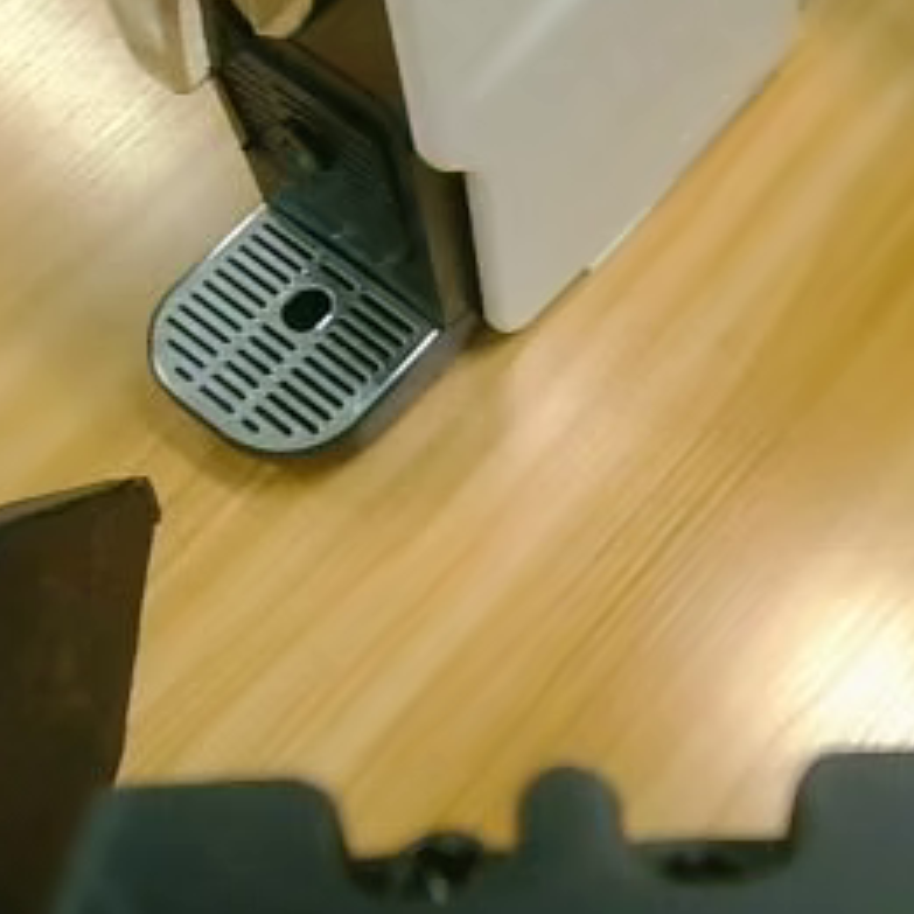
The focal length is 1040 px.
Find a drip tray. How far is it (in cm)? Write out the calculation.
Position in the image: (278, 344)
Endpoints: (227, 435), (351, 265)
Size in the image = √((351 - 227)² + (435 - 265)²) = 210 px
True size ≈ 7.3 cm
Distance from the camera = focal length × true size / size in the image = 1040 × 7.3 / 210 = 36.2 cm
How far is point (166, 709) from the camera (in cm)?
33.4
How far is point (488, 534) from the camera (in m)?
0.353
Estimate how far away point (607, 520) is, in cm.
35.5
